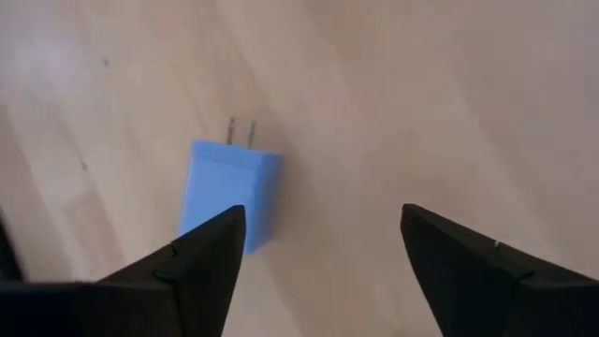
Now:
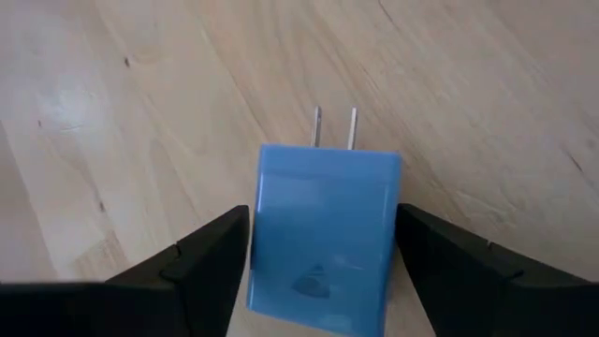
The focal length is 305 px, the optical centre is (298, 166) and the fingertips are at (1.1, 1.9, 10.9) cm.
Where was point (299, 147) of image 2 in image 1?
[218, 143]
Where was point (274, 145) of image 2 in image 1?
[202, 141]
